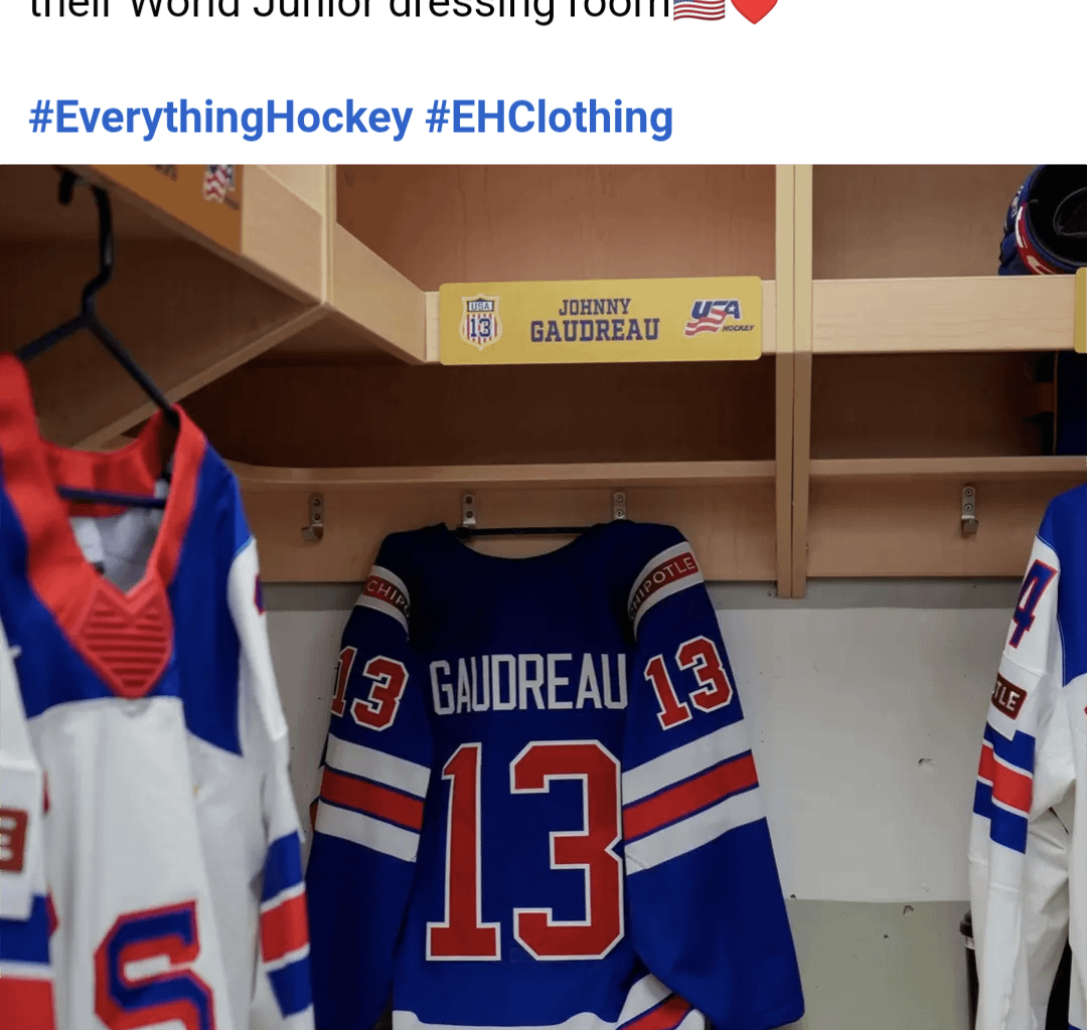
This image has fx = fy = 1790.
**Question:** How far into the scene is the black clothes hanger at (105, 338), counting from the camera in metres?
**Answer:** I'd say 1.39 metres.

